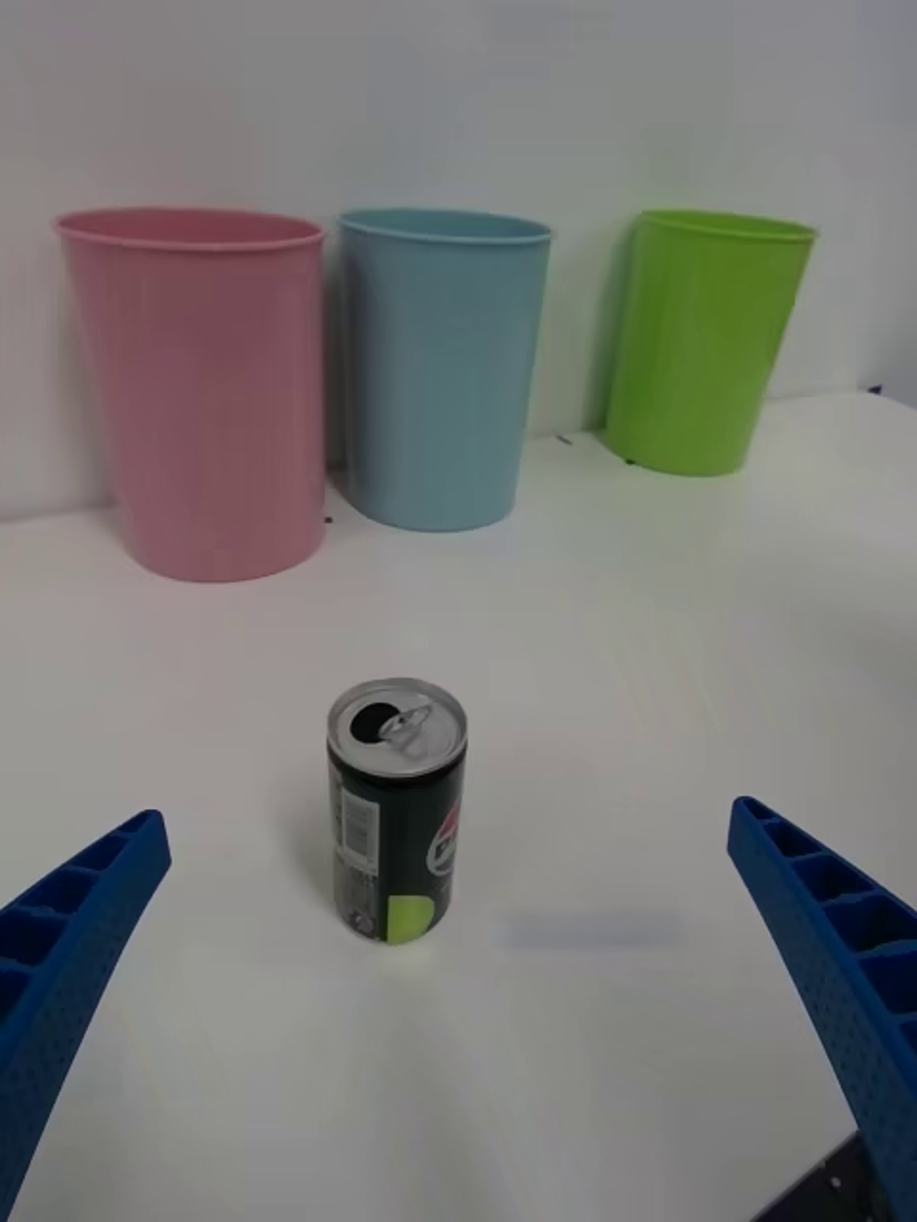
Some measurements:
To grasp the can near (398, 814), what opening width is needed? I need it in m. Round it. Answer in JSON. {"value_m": 0.05}
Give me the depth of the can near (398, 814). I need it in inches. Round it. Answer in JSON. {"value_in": 11}
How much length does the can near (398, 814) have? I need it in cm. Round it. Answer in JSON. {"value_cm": 11}
